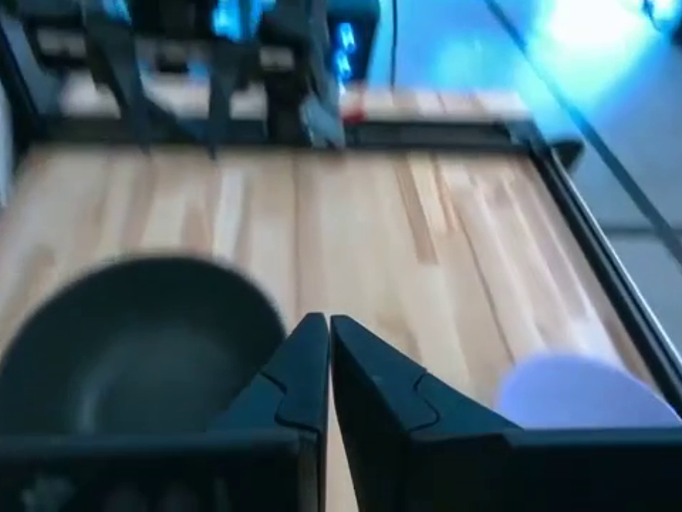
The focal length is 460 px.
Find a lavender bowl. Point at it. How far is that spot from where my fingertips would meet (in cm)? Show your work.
Where the fingertips would meet: at (341, 333), depth ≈ 10.9 cm
Lavender bowl: at (588, 391), depth ≈ 38.8 cm
Ahead = object depth - fingertip depth = 38.8 - 10.9 = 27.9 cm
Right of the fingertips ≈ 23.7 cm
Down from the fingertips ≈ 9.8 cm
Straight-line distance = √(ahead² + right² + down²) = √(27.9² + 23.7² + 9.8²) = 37.9 cm
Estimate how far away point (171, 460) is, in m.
0.034
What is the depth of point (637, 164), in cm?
218.5
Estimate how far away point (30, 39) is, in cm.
29.3
